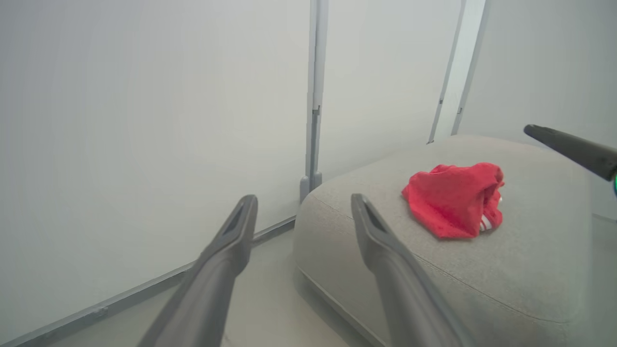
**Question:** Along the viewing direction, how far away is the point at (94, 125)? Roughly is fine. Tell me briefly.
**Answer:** Looks like 447 mm.

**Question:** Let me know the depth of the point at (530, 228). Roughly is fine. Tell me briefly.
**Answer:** About 412 mm.

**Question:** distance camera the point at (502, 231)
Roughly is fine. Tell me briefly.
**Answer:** Maybe 402 mm.

